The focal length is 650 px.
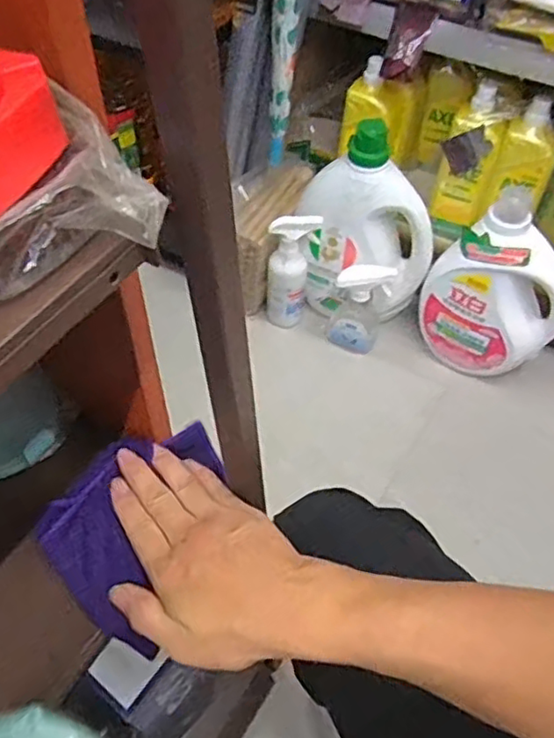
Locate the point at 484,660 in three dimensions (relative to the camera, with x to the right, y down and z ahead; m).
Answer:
(0.109, 0.154, 0.355)

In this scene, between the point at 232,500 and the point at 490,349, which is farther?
the point at 490,349

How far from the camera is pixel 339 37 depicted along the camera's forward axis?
3.831ft

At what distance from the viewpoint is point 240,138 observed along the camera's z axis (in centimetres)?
110.8

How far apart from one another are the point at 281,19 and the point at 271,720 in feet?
3.190

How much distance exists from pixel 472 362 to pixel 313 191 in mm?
425

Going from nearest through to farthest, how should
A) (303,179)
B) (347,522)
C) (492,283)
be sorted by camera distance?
(347,522)
(492,283)
(303,179)

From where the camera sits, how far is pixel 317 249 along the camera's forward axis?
112.5 cm

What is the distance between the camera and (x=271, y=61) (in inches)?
39.19

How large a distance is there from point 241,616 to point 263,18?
87.1 cm

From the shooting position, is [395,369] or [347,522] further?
[395,369]

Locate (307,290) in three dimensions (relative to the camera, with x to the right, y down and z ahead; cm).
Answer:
(5.8, -15.3, 124.1)

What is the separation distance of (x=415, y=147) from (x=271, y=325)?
42.4 centimetres

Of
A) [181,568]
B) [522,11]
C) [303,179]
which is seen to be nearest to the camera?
[181,568]

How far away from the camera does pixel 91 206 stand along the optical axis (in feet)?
0.768

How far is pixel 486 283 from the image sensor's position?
1.033 m

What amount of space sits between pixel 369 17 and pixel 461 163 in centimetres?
27.5

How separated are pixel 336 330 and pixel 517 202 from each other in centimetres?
38.1

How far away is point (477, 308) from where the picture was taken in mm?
1072

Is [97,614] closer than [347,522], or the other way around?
[97,614]

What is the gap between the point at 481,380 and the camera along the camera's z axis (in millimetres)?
1214

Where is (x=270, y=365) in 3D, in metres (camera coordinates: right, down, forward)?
(-0.012, -0.007, 1.154)

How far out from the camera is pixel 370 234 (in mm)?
1101
